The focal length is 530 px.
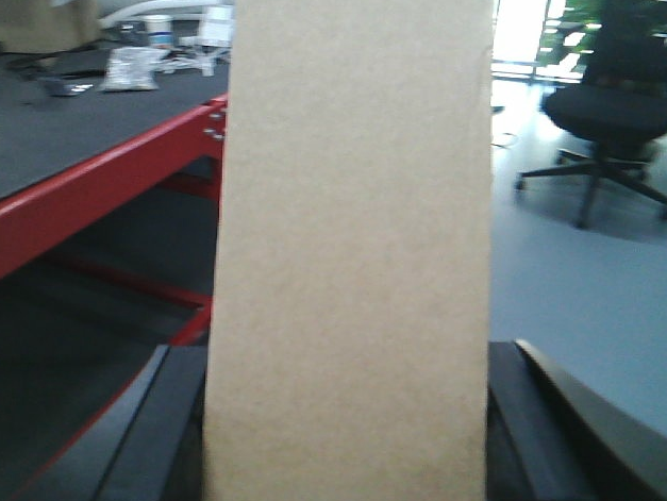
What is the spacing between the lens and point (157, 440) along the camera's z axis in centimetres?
7.9

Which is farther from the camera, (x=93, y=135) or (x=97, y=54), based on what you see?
(x=97, y=54)

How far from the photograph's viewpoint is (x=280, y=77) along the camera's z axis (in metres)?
0.10

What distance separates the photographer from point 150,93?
4.361 feet

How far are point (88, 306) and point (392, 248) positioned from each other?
1.98 metres

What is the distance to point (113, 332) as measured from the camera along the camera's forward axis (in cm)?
174.1

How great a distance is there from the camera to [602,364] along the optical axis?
5.140ft

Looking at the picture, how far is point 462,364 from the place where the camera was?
90 millimetres

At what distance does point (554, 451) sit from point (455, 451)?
0.02 metres

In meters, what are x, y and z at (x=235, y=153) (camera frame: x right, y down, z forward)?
(-0.018, -0.017, 0.094)

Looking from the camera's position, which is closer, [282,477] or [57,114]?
[282,477]

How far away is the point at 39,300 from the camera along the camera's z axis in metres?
1.91

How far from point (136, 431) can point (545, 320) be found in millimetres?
1805

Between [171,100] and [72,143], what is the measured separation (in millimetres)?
297

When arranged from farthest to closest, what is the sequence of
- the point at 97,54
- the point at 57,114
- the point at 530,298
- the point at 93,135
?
the point at 530,298 > the point at 97,54 > the point at 57,114 > the point at 93,135

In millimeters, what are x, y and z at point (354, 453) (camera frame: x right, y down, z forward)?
(3, 33, 89)

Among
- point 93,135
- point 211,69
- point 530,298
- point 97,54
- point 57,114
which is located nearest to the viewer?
point 93,135

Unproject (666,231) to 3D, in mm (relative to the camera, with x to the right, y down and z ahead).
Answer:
(1348, -79, 2179)

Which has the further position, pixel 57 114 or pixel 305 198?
pixel 57 114

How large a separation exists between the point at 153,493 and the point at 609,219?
8.200 ft

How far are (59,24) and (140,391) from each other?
1.97 meters

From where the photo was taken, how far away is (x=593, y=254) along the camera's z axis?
2.05 meters

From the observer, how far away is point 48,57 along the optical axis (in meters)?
1.64
